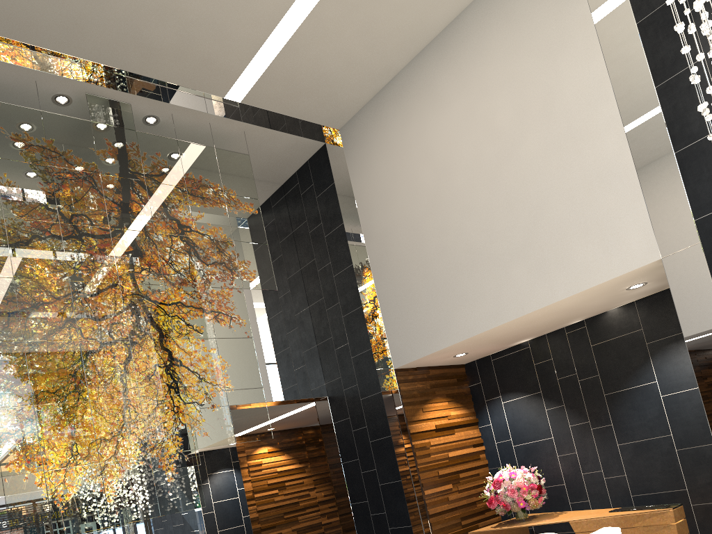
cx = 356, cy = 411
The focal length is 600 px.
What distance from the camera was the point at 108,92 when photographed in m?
6.06

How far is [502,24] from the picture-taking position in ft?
18.6

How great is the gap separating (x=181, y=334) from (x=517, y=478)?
3941mm

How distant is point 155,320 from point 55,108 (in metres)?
2.46

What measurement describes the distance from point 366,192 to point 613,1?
3176mm

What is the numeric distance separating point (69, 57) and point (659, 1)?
5062 millimetres

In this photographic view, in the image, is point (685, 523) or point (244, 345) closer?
point (685, 523)

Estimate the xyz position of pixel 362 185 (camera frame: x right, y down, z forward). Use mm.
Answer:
(81, -2761, 7333)

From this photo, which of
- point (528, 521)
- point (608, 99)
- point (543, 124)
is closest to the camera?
point (608, 99)

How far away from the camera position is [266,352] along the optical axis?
7768 millimetres

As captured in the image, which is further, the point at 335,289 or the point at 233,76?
the point at 335,289

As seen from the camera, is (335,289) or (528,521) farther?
(335,289)

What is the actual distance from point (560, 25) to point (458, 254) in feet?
7.07

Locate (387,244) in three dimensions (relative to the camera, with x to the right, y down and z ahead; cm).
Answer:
(37, -197, 710)

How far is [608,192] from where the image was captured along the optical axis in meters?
5.07

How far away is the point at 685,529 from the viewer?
5.47 metres

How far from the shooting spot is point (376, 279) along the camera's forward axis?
7298mm

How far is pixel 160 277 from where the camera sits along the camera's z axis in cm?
605

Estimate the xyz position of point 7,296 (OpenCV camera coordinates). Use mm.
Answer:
(-2972, -978, 5120)

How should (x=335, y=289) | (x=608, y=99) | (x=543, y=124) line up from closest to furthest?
(x=608, y=99), (x=543, y=124), (x=335, y=289)

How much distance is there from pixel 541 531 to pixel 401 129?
501 centimetres

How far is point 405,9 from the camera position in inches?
229

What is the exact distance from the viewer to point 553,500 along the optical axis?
719 centimetres
